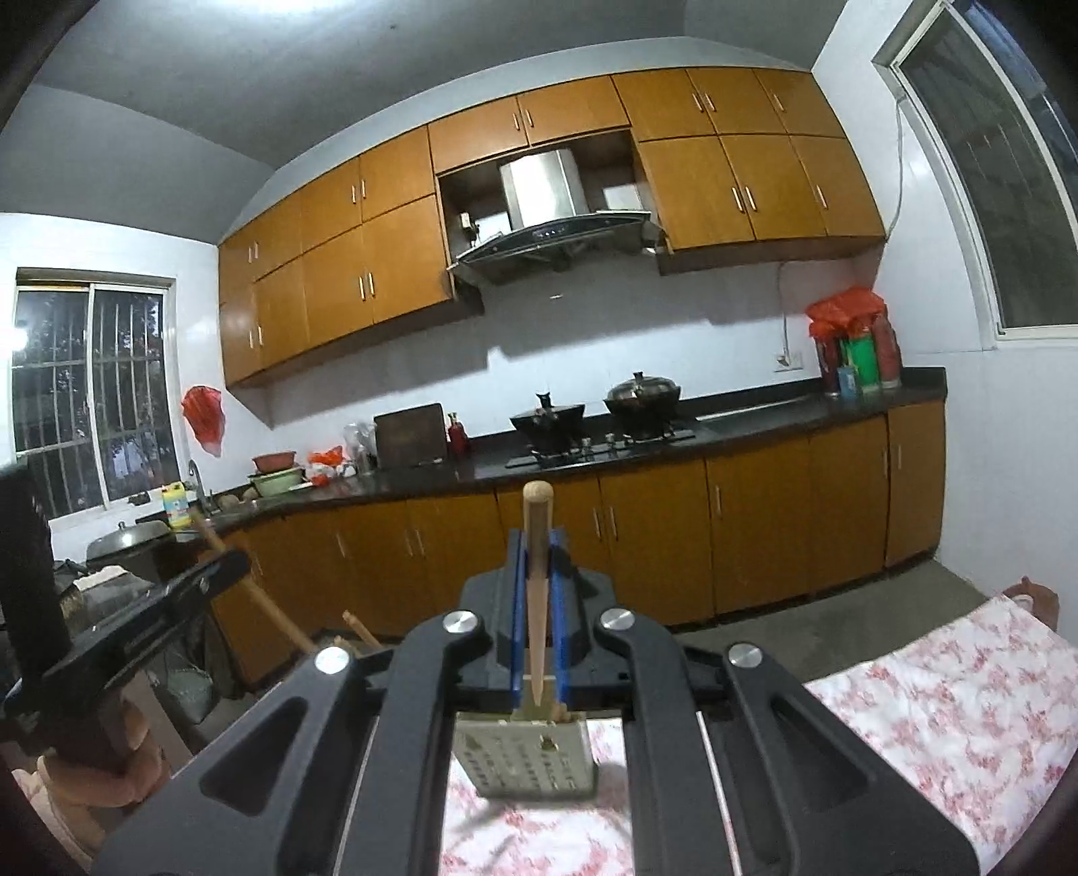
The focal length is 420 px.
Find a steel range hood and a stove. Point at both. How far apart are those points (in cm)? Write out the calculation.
Steel range hood: pixel (552, 223), depth ~ 140.8 cm
Stove: pixel (585, 451), depth ~ 153.0 cm
Offset across the image ~ 86.7 cm
Depth offset = 153.0 - 140.8 = 12.2 cm
Total distance = sqrt(offset across the image**2 + depth offset**2) = sqrt(86.7**2 + 12.2**2) = 87.6 cm
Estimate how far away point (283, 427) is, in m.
2.32
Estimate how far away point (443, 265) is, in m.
1.60
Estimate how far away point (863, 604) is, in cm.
114.6
